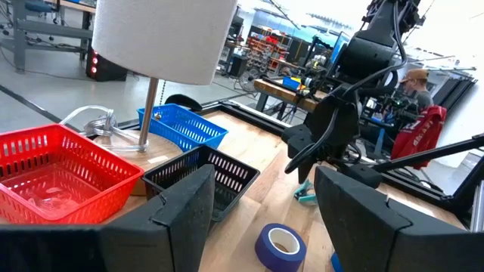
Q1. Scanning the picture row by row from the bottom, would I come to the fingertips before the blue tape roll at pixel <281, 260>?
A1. No.

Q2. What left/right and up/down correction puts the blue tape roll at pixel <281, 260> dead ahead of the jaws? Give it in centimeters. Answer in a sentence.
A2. To face the blue tape roll at pixel <281, 260> head-on, the hand should translate 3.5 cm right and 18.5 cm down.

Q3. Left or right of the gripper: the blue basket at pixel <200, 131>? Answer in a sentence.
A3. The side of the gripper that the blue basket at pixel <200, 131> is on is the left.

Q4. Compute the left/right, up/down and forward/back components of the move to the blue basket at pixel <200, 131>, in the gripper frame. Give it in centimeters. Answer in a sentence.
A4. The gripper should go 10.6 cm left, 11.3 cm down and 41.5 cm forward.

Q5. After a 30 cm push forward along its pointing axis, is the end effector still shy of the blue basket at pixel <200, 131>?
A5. Yes.

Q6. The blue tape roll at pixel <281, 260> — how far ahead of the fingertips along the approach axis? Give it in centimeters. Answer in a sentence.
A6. Moving straight along its axis, the tool tip reaches the level of the blue tape roll at pixel <281, 260> after 13.2 cm.

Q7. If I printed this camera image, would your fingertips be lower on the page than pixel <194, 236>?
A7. No.

